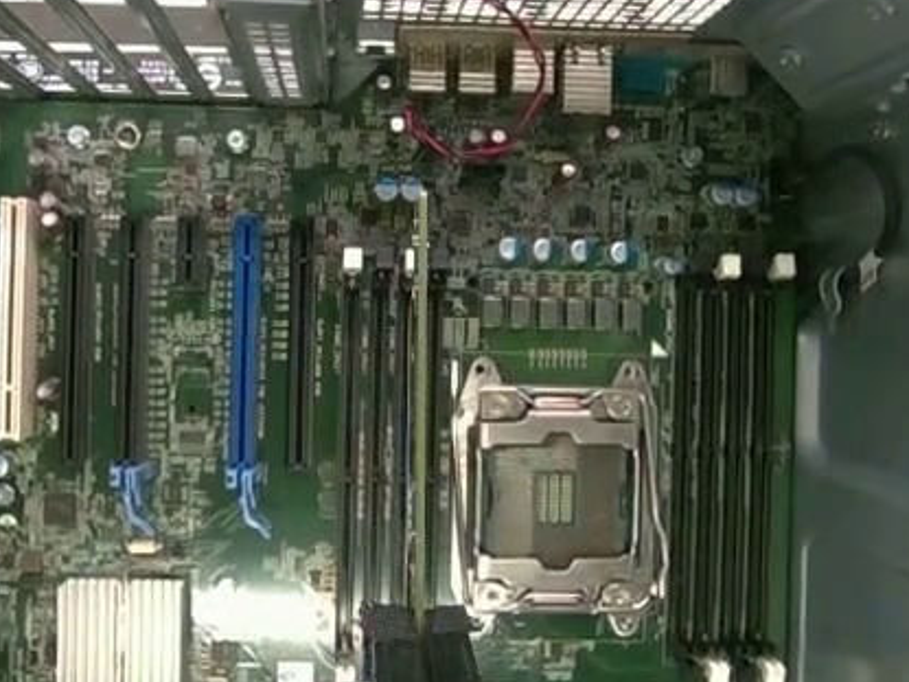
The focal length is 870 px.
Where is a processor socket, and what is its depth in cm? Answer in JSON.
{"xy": [559, 525], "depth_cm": 31.9}
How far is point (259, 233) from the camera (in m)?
0.313
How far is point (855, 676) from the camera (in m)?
0.284
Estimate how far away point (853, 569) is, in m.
0.288
